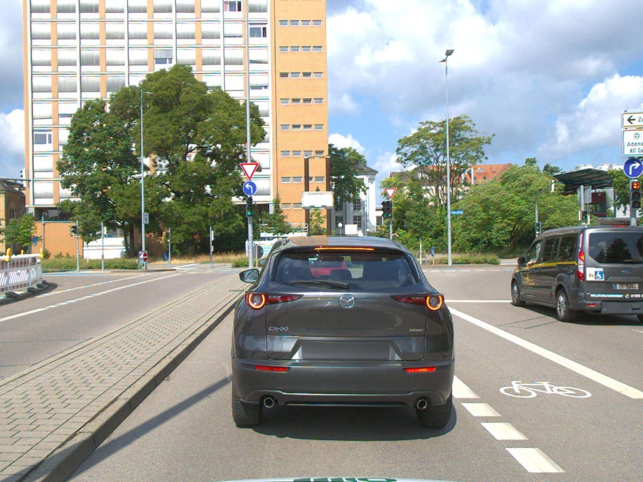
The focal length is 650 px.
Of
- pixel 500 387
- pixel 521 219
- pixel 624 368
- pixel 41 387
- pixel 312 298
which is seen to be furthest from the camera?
pixel 521 219

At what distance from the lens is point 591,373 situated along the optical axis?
7.63 metres

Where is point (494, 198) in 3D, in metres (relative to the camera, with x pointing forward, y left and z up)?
(56.92, -15.11, 3.52)

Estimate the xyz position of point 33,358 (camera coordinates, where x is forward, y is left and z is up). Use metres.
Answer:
(8.41, 3.76, -1.47)

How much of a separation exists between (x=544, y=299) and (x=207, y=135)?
180ft

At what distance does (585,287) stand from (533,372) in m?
5.10

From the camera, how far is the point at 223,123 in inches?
2614

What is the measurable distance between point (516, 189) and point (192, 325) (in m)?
50.7

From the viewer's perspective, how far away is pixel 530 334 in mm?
10726

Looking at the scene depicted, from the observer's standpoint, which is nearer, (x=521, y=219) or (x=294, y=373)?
(x=294, y=373)

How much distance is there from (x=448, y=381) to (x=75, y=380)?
148 inches

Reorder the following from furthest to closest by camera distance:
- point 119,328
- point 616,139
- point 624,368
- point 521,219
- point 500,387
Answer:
point 521,219 > point 616,139 > point 119,328 > point 624,368 > point 500,387

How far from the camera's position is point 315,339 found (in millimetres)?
4783

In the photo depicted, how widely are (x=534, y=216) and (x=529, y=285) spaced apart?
43.3 meters

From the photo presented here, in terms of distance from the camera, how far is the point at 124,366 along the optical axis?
7.18m

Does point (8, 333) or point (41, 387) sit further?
point (8, 333)

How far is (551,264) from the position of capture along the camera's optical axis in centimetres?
1365

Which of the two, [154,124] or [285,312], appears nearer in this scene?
[285,312]

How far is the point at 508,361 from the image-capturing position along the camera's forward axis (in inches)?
327

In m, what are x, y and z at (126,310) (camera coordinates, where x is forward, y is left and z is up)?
(14.21, 4.30, -1.47)

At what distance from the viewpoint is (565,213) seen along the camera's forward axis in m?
59.9

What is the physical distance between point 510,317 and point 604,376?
588 centimetres

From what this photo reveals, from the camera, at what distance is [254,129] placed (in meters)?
70.1
